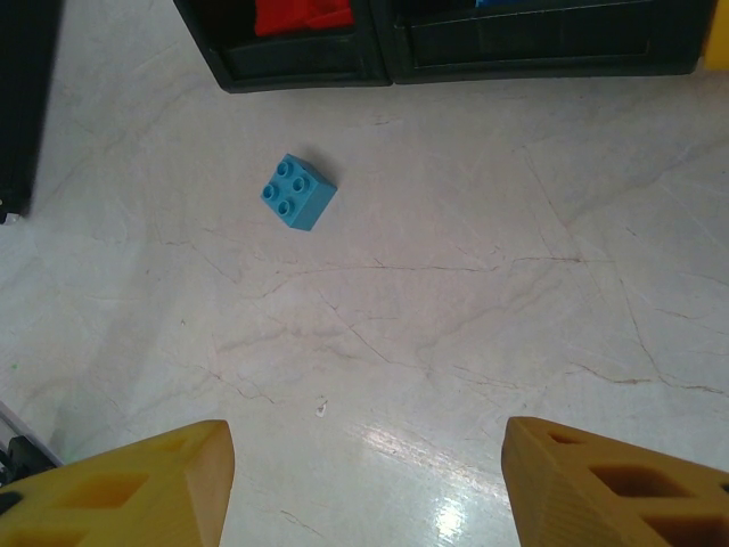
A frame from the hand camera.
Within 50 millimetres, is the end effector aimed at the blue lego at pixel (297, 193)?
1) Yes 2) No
1) Yes
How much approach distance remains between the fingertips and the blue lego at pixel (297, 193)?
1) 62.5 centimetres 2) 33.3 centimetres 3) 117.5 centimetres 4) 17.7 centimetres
4) 17.7 centimetres
